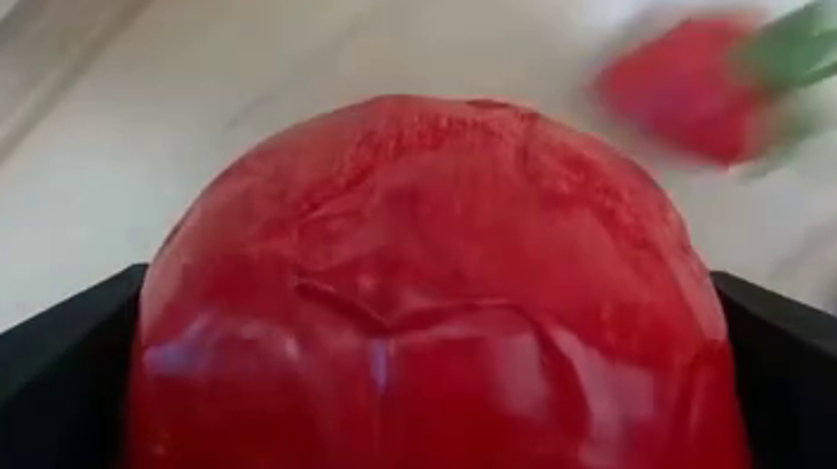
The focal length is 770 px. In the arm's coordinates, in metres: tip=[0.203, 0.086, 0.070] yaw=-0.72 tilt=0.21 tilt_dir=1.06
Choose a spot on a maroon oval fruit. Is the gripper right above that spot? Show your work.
Maroon oval fruit: pixel (432, 408)
Where the gripper would land: (428, 300)
Gap right in the image ≈ -0.001 m
Gap up in the image ≈ 0.004 m
Image right, in the arm's axes = (cos(yaw), sin(yaw)) = (cos(-0.72), sin(-0.72)) = (0.752, -0.659)
Image up, in the arm's axes = (-sin(yaw), cos(yaw)) = (0.659, 0.752)
Move = gap right × image right + gap up × image up = -0.001 × (0.752, -0.659) + 0.004 × (0.659, 0.752) = (0.002, 0.004) m
Target = tip + move = (0.203, 0.086) + (0.002, 0.004) = (0.205, 0.090) m
Distance to move = √(0.002² + 0.004²) = 0.004 m
Lined up (within 0.02 m)? 0.004 < 0.02, so yes
